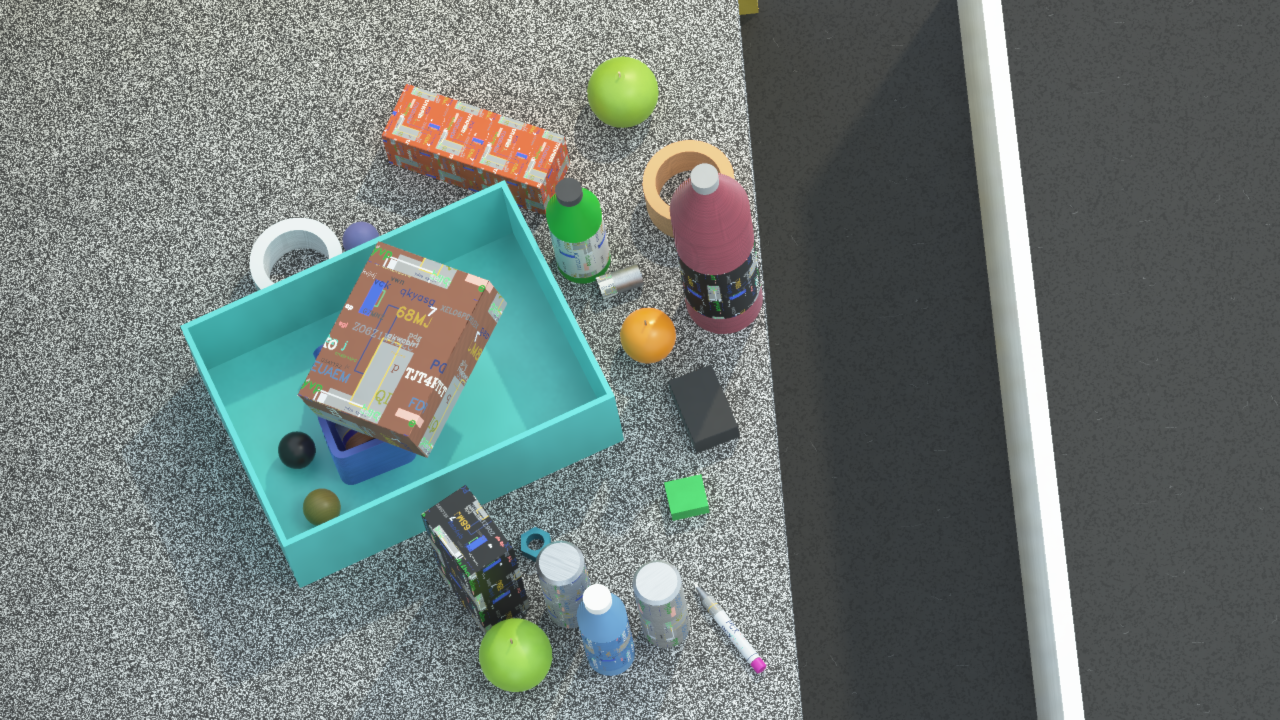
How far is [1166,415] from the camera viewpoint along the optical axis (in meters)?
6.222

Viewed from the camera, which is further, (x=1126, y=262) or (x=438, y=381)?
(x=1126, y=262)

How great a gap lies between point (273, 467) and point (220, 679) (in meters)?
0.258

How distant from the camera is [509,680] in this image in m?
5.315

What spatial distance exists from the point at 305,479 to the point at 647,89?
0.598 m

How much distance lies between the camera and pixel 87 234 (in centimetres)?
565.0

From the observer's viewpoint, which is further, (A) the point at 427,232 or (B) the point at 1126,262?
(B) the point at 1126,262

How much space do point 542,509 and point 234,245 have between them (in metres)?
0.498

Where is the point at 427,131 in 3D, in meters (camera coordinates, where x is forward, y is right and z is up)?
(5.587, -0.244, 0.262)

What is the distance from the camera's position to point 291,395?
553.8cm

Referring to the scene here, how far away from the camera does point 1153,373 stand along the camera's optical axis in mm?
6248

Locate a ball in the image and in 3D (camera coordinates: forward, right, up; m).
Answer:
(321,506), at (5.432, -0.355, -0.163)

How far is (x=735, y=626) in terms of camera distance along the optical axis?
5366mm

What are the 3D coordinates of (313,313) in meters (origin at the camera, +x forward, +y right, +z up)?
(5.555, -0.372, 0.053)

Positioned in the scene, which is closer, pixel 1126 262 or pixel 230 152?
pixel 230 152

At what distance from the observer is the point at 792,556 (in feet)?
20.291

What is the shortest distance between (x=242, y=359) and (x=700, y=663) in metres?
0.650

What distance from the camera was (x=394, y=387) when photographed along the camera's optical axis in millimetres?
5351
